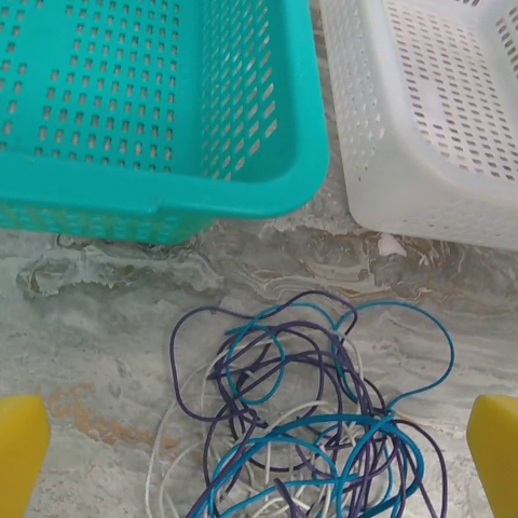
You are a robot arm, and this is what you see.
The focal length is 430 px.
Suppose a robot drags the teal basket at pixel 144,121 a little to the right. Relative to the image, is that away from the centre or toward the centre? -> Toward the centre.
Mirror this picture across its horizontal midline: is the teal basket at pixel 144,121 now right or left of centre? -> Left.
